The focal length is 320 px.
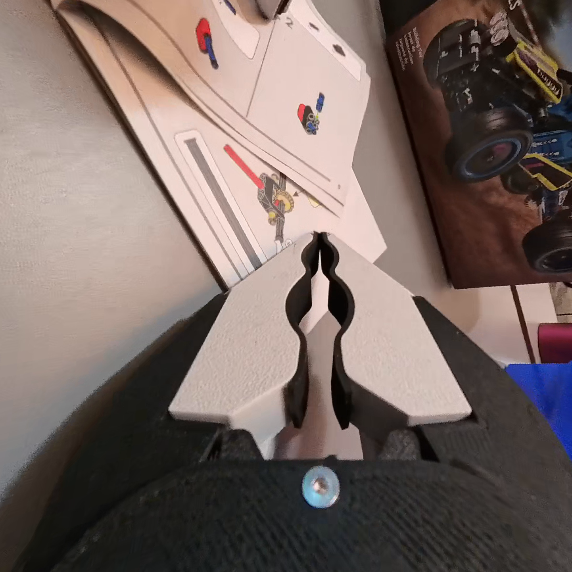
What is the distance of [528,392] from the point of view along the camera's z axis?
9.83 inches

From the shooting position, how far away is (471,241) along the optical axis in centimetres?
21.4

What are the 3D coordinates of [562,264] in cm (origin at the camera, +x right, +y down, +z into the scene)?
(17.2, -1.4, 17.8)

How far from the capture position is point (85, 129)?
0.328 feet

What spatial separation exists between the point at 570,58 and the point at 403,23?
0.341ft

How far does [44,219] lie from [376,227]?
0.504ft

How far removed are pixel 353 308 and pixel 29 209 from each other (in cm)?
9.1

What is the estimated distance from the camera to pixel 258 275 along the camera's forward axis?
10.5cm

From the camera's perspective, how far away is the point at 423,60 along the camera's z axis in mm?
193

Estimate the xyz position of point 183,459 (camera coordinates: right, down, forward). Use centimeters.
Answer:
(-1.7, 3.0, 6.1)

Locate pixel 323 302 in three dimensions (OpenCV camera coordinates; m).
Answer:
(0.020, 0.007, 0.154)

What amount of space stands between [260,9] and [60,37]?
0.082m

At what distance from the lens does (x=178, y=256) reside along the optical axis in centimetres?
11.5

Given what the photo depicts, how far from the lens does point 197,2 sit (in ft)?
0.375

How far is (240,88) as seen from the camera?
0.423ft

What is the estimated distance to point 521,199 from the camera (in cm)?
18.1

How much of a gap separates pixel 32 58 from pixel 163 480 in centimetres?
11.4
